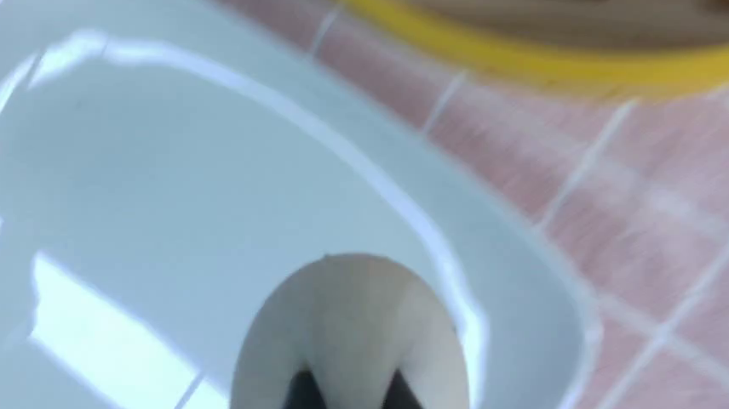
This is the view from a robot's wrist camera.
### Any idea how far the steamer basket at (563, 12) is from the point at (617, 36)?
~16 millimetres

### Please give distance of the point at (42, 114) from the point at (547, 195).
~179 millimetres

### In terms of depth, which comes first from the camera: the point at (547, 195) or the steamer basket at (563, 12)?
The steamer basket at (563, 12)

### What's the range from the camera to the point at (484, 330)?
~253 millimetres

